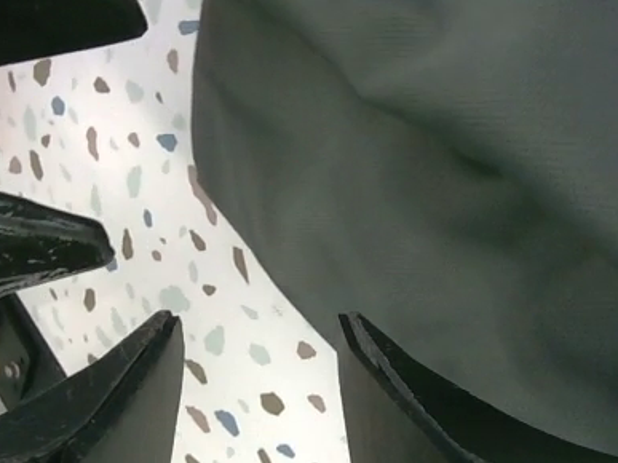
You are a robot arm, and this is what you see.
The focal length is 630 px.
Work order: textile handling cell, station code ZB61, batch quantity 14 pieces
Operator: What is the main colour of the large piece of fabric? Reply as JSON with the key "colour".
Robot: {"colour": "dark grey-green"}
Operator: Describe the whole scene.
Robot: A large piece of dark grey-green fabric lies over a white surface patterned with brown, blue and pale green speckles, like terrazzo. Dark gripper fingers reach in from the left and bottom edges of the view. The fabric has some soft folds and covers most of the right side.
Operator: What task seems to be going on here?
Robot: Handling or folding cloth, probably
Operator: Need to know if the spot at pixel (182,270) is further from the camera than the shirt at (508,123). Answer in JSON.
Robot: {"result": true}
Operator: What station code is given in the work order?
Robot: The station code is ZB61.
